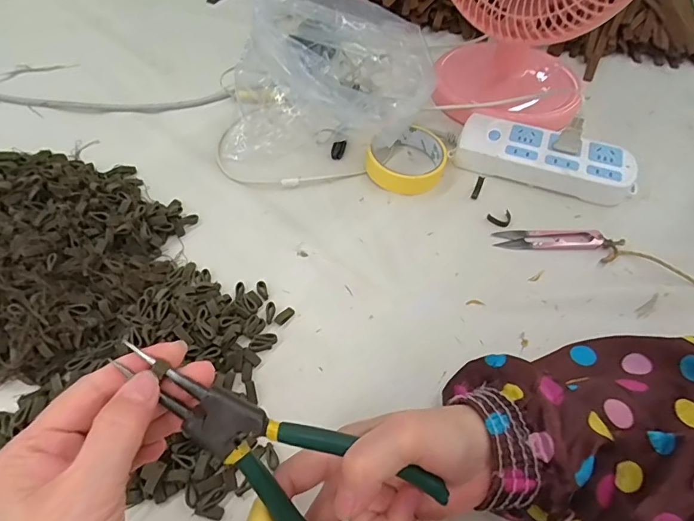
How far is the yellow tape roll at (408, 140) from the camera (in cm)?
49.2
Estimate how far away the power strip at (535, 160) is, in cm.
49.6
